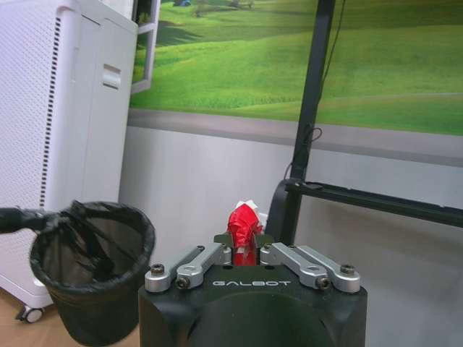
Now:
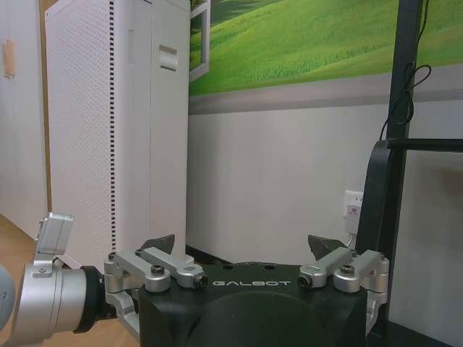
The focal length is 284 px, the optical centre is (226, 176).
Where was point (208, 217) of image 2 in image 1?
hidden
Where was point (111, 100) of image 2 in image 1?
[49, 112]
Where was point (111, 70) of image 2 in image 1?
[52, 83]
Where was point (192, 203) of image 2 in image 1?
hidden
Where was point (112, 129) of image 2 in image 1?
[47, 140]
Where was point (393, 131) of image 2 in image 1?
[295, 172]
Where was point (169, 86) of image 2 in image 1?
[110, 102]
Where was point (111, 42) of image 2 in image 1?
[55, 56]
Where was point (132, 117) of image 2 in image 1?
[69, 130]
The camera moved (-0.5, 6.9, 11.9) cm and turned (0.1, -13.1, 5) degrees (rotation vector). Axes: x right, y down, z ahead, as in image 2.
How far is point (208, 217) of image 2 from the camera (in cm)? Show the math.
In image 1: hidden, so can't triangulate
Depth ~ 126.6 cm
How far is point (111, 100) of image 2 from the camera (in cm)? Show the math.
In image 1: (49, 112)
Lens distortion: small
Corrected for the turn = (49, 112) rotated by (-0.1, 13.1, -5) degrees = (125, 131)
Disparity in y = 131 - 100 = 31 px
Pixels from centre = 131 - 176 = -45 px
Depth = (focal length * move down - pixels from centre * move ahead) / disparity = (284 * 6.9 - (-45) * 11.9) / 31 = (1959.6 - (-535.5)) / 31 = 2495.1 / 31 = 80.5 cm
